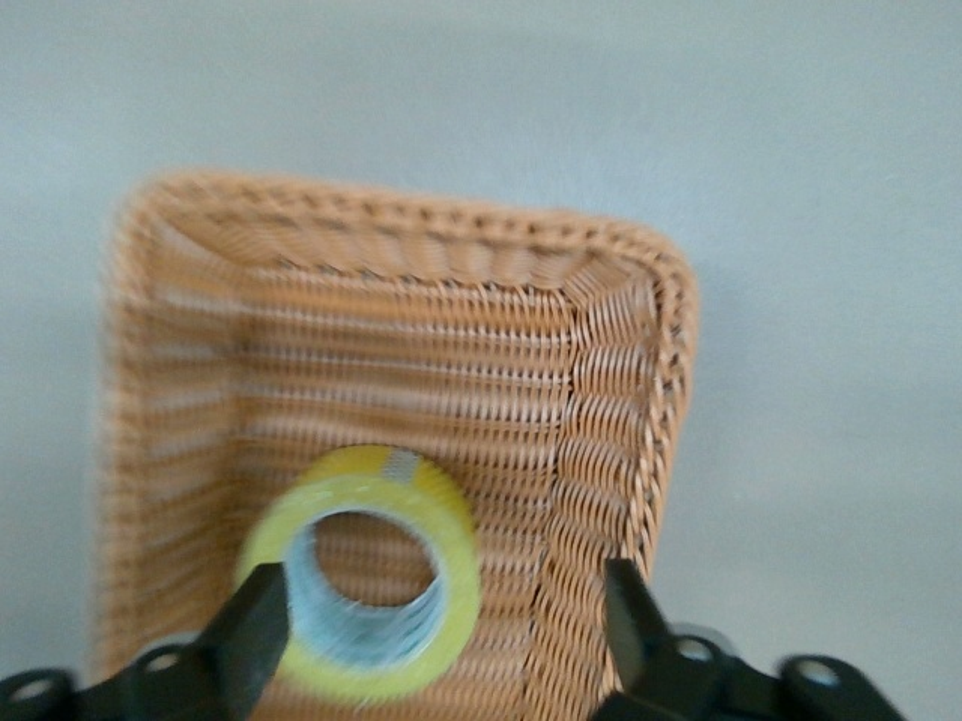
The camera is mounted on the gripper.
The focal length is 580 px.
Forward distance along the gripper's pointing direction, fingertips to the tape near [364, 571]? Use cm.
13.8 cm.

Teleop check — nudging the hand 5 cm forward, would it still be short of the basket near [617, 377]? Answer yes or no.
Yes.

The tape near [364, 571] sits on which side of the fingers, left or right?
Left.

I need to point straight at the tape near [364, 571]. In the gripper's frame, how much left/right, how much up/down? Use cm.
5.2 cm left and 6.8 cm down.

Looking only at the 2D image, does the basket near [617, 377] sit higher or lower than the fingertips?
Higher.

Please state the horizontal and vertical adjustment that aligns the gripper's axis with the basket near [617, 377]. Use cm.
7.1 cm right and 4.1 cm up.

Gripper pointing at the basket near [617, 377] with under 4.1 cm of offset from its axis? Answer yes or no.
No.

